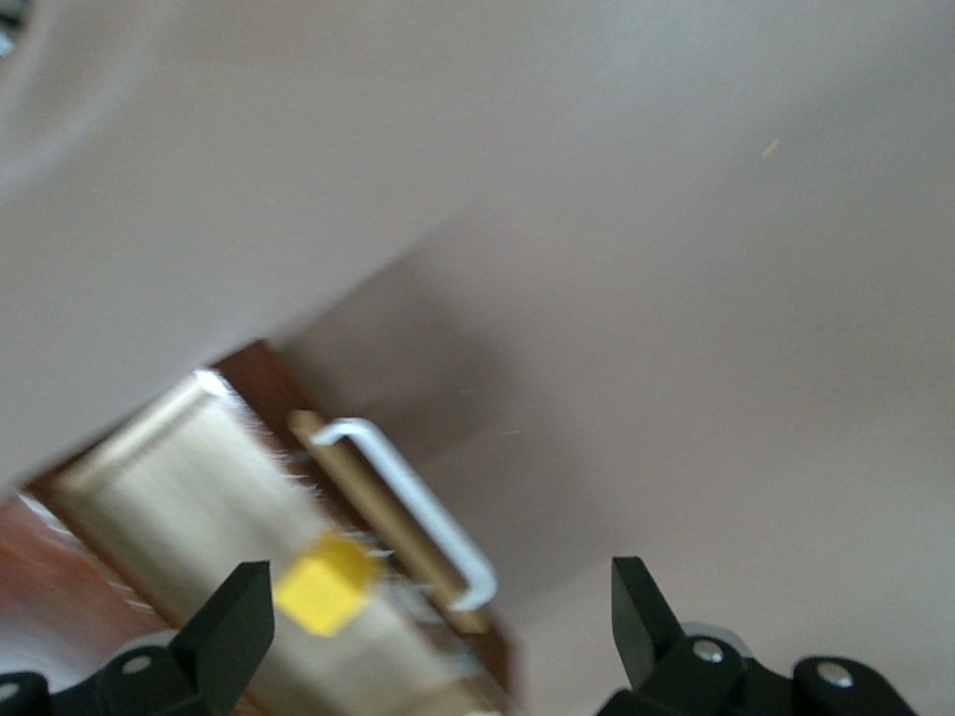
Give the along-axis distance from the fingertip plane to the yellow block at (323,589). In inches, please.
8.7 inches
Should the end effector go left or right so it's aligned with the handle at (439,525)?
left
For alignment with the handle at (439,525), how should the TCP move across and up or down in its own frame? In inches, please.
left 0.6 inches; down 3.2 inches
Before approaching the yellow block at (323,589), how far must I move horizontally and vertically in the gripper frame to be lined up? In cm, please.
left 9.6 centimeters; down 12.5 centimeters
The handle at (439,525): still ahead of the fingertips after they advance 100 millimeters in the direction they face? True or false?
true
